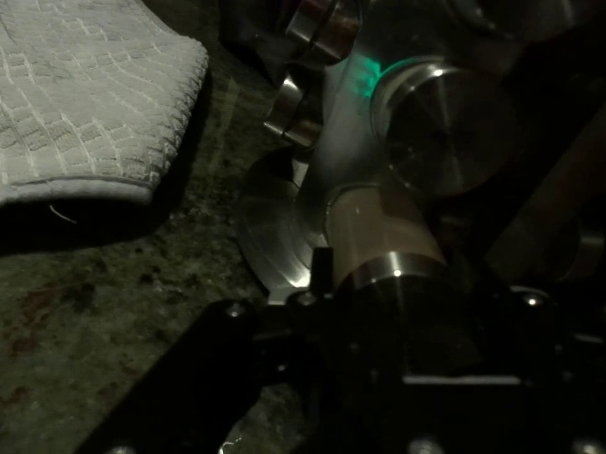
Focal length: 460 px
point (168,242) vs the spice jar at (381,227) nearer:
the spice jar at (381,227)
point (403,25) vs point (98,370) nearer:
point (403,25)
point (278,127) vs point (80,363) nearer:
point (80,363)
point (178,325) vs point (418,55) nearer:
point (418,55)
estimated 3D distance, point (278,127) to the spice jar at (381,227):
11.8 centimeters
